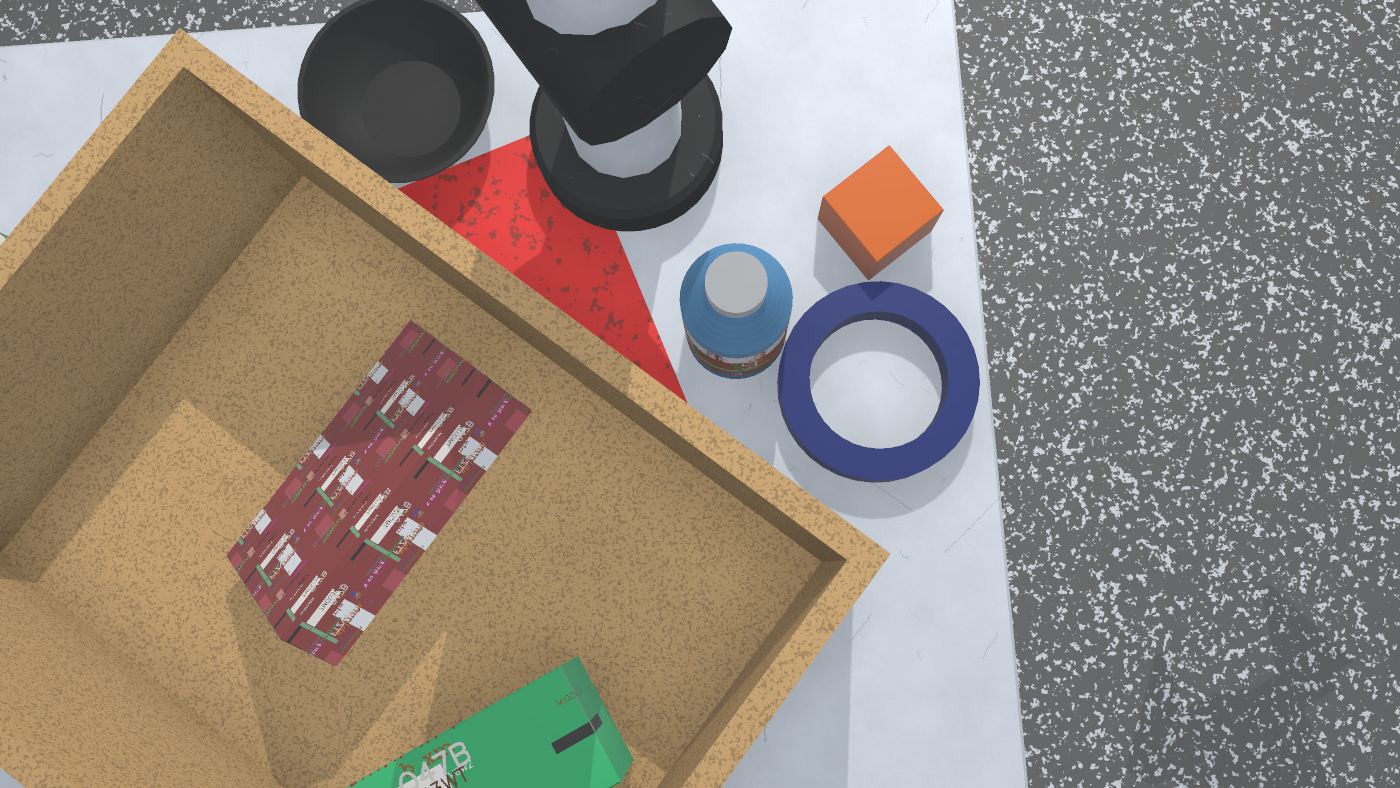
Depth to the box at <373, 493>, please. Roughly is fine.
0.65 metres.
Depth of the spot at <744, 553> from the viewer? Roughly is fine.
0.73 metres.
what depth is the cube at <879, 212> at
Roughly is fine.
0.70 metres.
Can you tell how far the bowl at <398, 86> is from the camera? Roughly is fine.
0.77 metres.
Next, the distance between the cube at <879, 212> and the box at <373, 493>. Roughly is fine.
0.30 metres.
